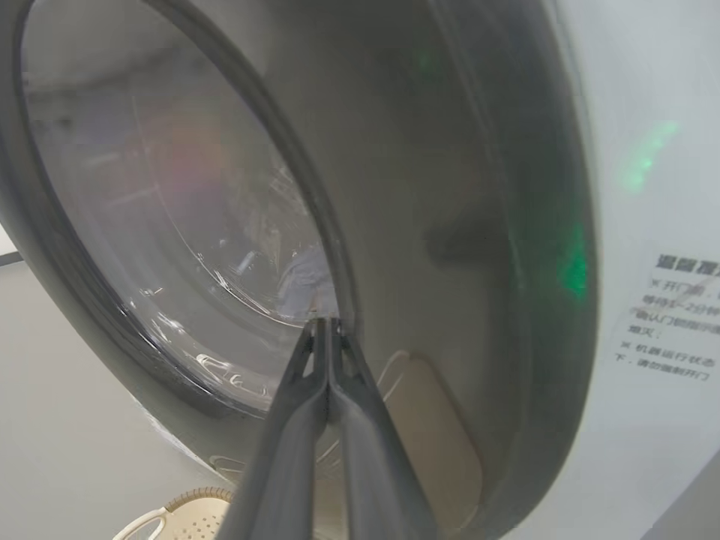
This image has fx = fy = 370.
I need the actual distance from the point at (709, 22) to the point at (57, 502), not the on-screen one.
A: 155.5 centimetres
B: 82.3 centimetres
B

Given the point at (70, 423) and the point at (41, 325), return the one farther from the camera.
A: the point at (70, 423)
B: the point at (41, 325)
B

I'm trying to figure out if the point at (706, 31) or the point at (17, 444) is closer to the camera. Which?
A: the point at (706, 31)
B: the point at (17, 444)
A

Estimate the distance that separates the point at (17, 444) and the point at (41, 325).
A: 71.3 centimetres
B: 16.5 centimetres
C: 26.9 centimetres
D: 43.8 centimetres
D

